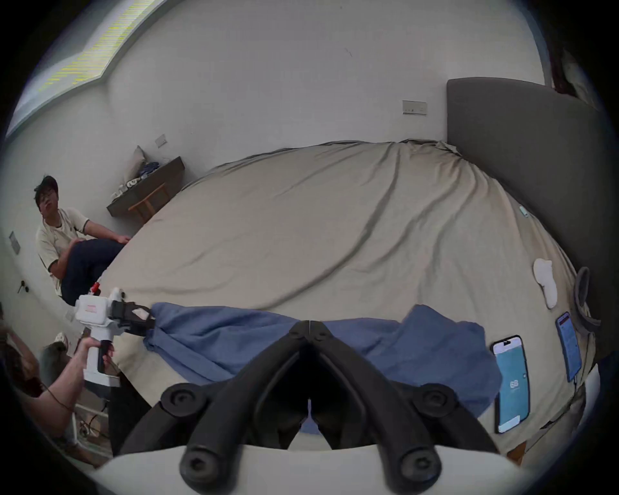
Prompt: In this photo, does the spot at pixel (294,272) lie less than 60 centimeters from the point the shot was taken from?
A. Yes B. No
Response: A

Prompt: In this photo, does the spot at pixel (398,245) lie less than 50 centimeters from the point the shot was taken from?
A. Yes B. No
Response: A

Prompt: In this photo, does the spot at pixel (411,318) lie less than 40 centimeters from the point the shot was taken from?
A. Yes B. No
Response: A

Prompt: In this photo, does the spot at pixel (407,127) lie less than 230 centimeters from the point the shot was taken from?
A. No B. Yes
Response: B

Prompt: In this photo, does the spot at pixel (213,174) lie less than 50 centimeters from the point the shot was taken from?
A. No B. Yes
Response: A

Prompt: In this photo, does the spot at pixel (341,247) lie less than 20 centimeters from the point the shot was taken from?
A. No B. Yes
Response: A

